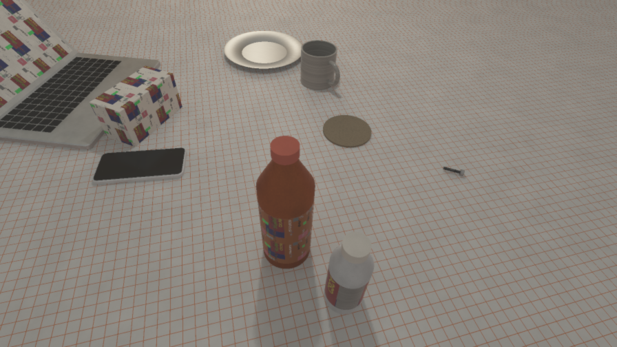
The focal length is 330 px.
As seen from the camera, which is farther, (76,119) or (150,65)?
(150,65)

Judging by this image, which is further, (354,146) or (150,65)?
(150,65)

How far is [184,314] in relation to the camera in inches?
16.02

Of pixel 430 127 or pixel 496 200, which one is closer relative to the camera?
pixel 496 200

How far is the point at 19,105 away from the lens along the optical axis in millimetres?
653

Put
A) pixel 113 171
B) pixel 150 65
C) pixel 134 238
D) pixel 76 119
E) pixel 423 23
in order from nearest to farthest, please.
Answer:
pixel 134 238, pixel 113 171, pixel 76 119, pixel 150 65, pixel 423 23

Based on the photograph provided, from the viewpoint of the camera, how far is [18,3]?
0.71 meters

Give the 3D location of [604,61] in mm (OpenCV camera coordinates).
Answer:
(807, -305, 904)

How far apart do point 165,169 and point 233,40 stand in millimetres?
468

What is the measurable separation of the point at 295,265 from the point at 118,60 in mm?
675

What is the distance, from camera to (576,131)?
688 millimetres

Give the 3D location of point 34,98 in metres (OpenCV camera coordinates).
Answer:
(-0.556, -0.153, 0.673)

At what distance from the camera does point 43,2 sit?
1028mm

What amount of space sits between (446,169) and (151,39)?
81.1cm

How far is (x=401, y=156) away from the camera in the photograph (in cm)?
61.5

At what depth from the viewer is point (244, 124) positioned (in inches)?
26.03

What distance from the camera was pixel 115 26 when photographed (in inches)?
36.78

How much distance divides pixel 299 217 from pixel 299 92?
438 mm

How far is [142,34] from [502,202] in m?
0.96

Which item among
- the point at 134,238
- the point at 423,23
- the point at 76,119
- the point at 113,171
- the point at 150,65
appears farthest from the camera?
the point at 423,23

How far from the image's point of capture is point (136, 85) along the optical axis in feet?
1.98

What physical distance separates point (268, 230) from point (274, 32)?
2.276 ft

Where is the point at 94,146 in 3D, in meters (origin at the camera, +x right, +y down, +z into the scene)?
(-0.388, -0.049, 0.602)
